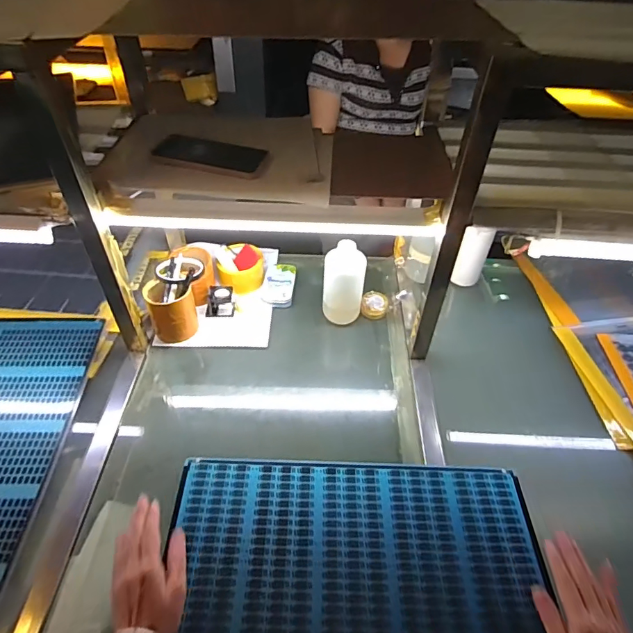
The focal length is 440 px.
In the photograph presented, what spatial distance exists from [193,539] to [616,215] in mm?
709

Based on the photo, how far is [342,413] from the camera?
72.8 cm

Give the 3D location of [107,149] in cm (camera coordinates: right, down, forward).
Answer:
(-33.0, -26.5, 68.4)

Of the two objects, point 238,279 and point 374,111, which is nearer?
point 238,279

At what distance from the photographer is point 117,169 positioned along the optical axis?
2.084ft

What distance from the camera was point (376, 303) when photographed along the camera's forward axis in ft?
2.888

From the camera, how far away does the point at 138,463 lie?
2.228 feet

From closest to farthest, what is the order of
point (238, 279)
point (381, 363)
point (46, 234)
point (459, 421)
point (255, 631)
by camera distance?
1. point (255, 631)
2. point (46, 234)
3. point (381, 363)
4. point (238, 279)
5. point (459, 421)

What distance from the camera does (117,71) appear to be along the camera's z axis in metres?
0.718

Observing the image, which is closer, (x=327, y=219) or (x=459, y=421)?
(x=327, y=219)

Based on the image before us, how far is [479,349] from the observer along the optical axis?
103.9 centimetres

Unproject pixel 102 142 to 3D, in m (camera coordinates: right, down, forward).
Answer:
(-0.348, -0.284, 0.704)

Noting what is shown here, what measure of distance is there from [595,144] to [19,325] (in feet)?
3.612

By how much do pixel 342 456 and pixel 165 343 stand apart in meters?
0.388

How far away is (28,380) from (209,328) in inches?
12.20

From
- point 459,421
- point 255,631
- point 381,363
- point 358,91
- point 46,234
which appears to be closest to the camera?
point 255,631

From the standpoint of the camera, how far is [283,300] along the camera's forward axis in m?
0.895

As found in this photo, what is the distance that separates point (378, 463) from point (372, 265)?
0.476 meters

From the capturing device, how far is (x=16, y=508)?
618 millimetres

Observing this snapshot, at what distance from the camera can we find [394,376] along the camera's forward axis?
801mm

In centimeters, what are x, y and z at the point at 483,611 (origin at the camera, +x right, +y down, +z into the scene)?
(20.3, 35.6, 55.8)

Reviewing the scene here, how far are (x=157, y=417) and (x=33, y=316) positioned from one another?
0.332 meters

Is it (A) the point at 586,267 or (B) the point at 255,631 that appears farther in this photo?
(A) the point at 586,267
